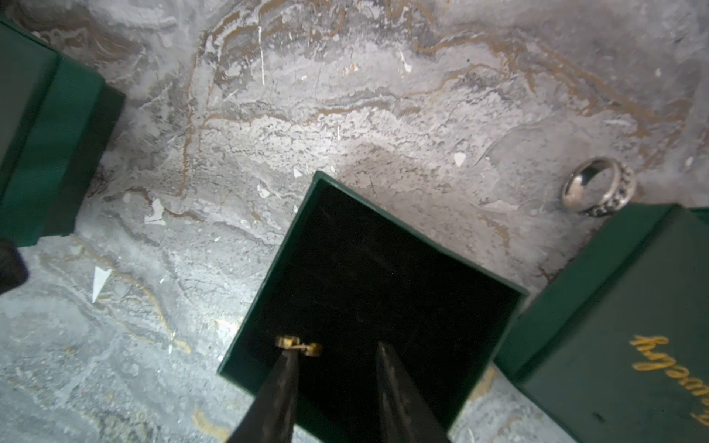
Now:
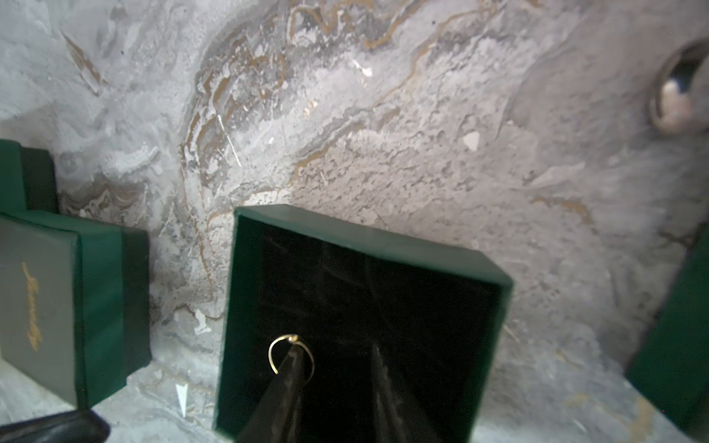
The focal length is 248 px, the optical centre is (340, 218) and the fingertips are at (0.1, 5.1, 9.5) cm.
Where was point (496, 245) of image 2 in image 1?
[446, 239]
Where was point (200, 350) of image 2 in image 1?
[143, 240]
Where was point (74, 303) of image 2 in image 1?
[19, 125]
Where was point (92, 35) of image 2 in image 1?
out of view
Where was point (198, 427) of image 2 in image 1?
[107, 316]
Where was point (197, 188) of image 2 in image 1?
[206, 81]
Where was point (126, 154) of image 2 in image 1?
[130, 4]
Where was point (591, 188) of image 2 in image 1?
[515, 224]
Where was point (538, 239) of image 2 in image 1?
[473, 245]
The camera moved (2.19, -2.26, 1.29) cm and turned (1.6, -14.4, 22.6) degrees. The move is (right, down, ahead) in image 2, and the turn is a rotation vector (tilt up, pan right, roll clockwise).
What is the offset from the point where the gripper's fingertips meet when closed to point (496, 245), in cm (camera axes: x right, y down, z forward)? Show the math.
Same point in image 1: (446, 239)
Lens distortion: small
Corrected for the turn = (446, 239) rotated by (-1.6, 14.4, -22.6) degrees = (530, 187)
Parallax in y = 187 - 245 = -58 px
Pixels from centre = 187 - 218 = -31 px
Depth = (focal length * move down - pixels from centre * move ahead) / parallax = (248 * (-2.26) - (-31) * 1.29) / (-58) = (-560.48 - (-39.99)) / (-58) = -520.49 / (-58) = 9.0 cm
Right of the camera = (x - centre x) * depth / focal length = (496 - 340) * 9.0 / 248 = 5.7 cm
Down from the camera = (y - centre y) * depth / focal length = (245 - 218) * 9.0 / 248 = 1.0 cm
Offset = (right, down, depth) - fingertips = (5.7, 1.0, 9.0) - (0.1, 5.1, 9.5) = (5.6, -4.1, -0.5) cm
Would closing now pinch that exact spot? no
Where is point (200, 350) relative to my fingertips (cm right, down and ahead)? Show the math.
Same point in image 1: (143, 240)
Lens distortion: small, but non-square pixels can throw off triangulation
Estimated depth: about 14.2 cm
Right of the camera: about -8.0 cm
Down from the camera: about 7.1 cm
Offset = (right, down, depth) - fingertips = (-8.0, 7.1, 14.2) - (0.1, 5.1, 9.5) = (-8.1, 2.0, 4.7) cm
Would closing now pinch that exact spot? no
